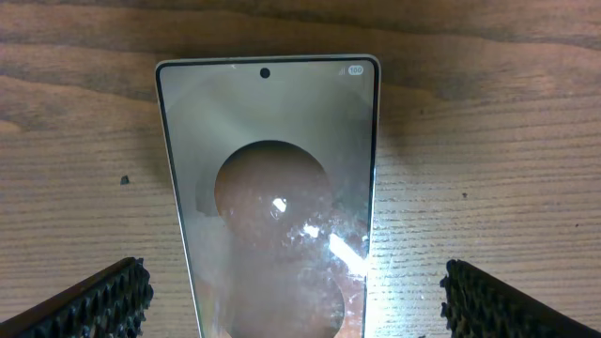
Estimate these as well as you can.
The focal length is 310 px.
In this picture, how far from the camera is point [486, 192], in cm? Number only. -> 12.7
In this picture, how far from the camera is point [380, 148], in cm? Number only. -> 12.0
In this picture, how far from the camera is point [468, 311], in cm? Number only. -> 8.5
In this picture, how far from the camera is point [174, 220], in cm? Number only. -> 13.0
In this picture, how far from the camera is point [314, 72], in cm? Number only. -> 10.2
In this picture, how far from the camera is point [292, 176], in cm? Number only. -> 11.4
